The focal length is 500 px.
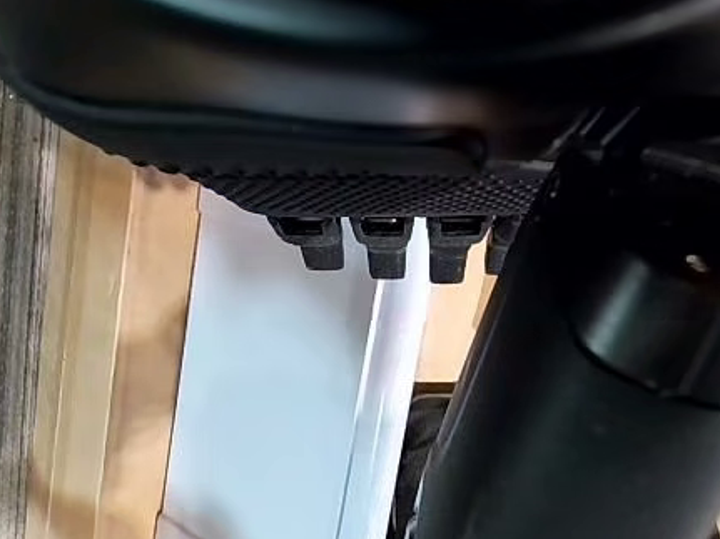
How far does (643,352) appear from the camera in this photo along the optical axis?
0.153 feet

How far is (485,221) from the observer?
12.7 cm

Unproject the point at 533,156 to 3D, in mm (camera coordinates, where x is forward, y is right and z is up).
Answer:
(60, 21, 14)

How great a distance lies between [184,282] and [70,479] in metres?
0.23

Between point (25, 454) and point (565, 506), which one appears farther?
point (25, 454)

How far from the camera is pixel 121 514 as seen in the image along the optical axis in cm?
49.4

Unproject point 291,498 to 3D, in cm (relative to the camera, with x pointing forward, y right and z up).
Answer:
(36.4, -4.9, -16.6)

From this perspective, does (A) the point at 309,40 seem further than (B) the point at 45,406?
No

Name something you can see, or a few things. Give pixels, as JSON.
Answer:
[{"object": "wooden board", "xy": [99, 396]}]

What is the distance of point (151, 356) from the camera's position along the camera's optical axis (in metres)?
0.50

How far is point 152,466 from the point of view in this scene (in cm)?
50.8

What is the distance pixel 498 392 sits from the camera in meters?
0.06

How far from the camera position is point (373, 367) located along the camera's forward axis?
0.31 meters

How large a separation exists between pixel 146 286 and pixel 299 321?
0.19 m

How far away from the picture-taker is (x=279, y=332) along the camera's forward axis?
1.301 feet

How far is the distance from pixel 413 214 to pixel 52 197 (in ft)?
1.96

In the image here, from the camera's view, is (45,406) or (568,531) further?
(45,406)

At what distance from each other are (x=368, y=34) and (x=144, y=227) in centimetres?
47.5
